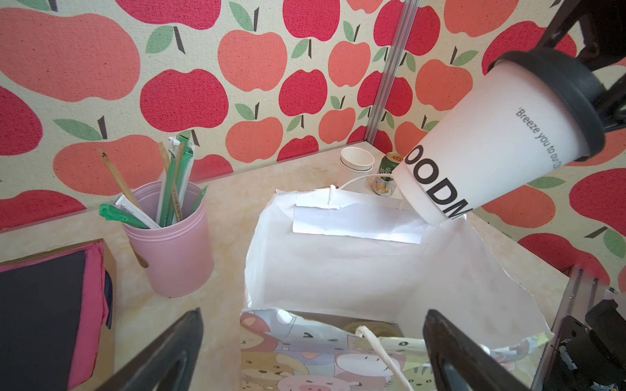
Query: Estimate the distance between the camera and the paper bag at x=343, y=272. Tell me briefly.
Result: Close to 310 millimetres.
Query: What's the range from the camera to pixel x=455, y=82? Tell me briefly.
Result: Close to 715 millimetres.
Query: Of the two, pixel x=374, y=217 and pixel x=420, y=374, which one is farther back? Tell me briefly.
Result: Pixel x=374, y=217 is further.
Query: Check which of pixel x=554, y=184 and pixel x=102, y=51 is farther from the camera. Tell me briefly.
Result: Pixel x=554, y=184 is deeper.
Query: What's the length of the vector from pixel x=420, y=374 to the paper bag at x=343, y=272? Tell me briefly.
Result: Straight line: 136 millimetres.
Query: Where along the depth axis is pixel x=407, y=81, counting from the camera? Tell me briefly.
Result: Roughly 835 millimetres.
Query: From this vantage point, how far off is pixel x=302, y=104? Tell me briefly.
Result: I'd say 730 millimetres.
Query: Measure the straight-line distance from pixel x=102, y=51 to pixel x=554, y=184. Tell me briefly.
Result: Just about 1053 millimetres.
